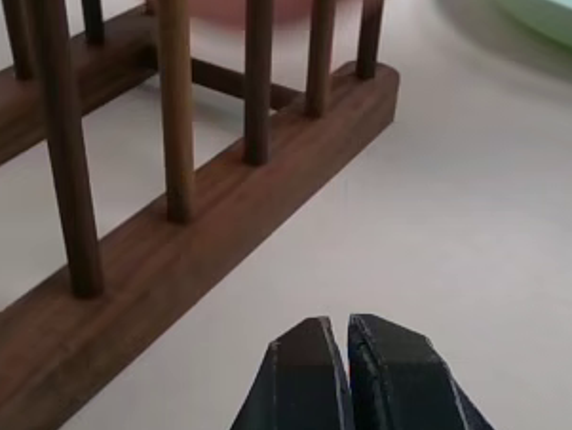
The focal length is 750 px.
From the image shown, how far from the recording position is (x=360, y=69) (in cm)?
28.8

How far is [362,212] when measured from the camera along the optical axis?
0.258 m

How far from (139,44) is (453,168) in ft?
0.450

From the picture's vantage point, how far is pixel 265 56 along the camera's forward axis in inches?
8.49

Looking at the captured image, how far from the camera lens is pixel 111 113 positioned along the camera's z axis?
0.992ft

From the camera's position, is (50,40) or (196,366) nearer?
(50,40)

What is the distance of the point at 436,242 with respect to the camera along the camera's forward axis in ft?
0.804

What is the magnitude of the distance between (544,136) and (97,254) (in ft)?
0.646

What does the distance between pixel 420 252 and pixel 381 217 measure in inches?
0.82

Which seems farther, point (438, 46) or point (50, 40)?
point (438, 46)

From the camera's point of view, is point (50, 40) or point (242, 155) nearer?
point (50, 40)

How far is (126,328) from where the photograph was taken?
19.1cm

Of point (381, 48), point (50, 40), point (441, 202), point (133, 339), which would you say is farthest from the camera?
point (381, 48)

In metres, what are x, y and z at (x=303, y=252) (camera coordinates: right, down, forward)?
(0.005, 0.012, 0.239)

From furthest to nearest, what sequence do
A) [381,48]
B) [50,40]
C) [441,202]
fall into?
[381,48]
[441,202]
[50,40]

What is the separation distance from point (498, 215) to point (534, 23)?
0.141 m

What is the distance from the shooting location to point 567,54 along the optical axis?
1.193ft

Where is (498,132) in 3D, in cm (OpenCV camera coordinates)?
(8.5, -3.3, 30.4)

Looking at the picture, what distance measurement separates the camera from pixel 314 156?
257 millimetres

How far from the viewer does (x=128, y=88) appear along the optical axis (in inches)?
12.45

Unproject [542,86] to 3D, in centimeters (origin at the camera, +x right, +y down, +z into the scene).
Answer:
(11.3, -5.6, 33.7)

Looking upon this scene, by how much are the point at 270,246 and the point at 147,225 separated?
44mm

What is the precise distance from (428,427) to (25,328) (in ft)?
0.426
